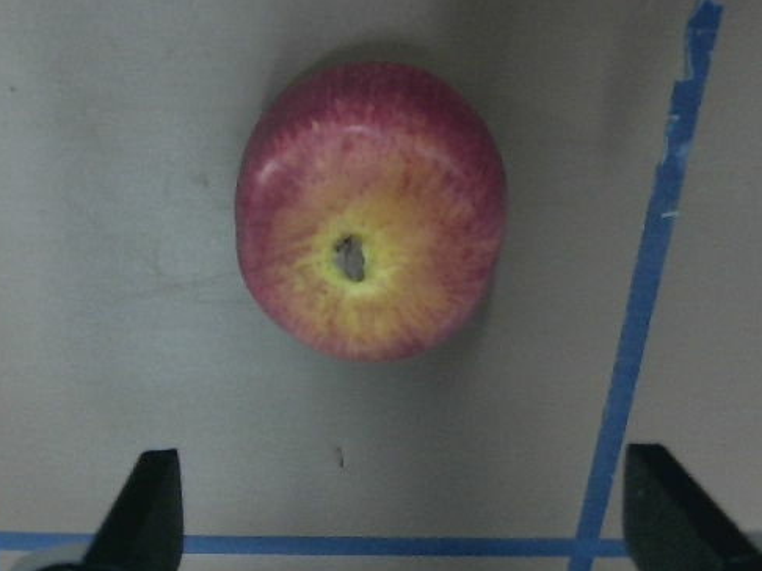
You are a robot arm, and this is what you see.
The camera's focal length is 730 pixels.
Q: sideways offset the red apple at (x=370, y=190) vs gripper
(Unit: cm)
A: left 0.6cm
Q: In the approach direction, what's the distance between the fingertips and the red apple at (x=370, y=190)?
a: 1.9cm
b: 3.9cm
A: a
Q: How far above or below the gripper's pointing line does the red apple at (x=370, y=190) sit in the in-hand camera?
a: down 5.8cm
b: up 5.8cm
A: b
